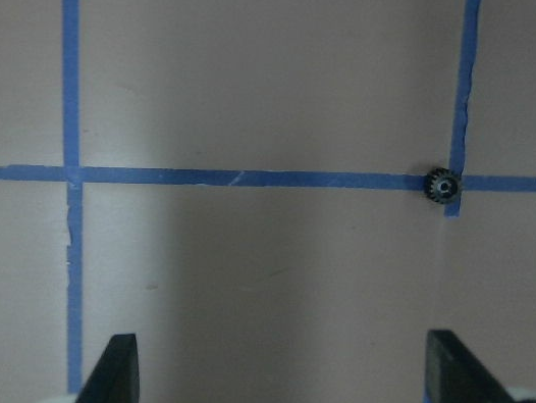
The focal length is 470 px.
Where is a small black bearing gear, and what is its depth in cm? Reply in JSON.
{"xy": [441, 188], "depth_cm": 29.8}
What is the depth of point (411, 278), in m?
0.310
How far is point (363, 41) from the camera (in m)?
0.290
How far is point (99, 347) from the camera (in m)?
0.317
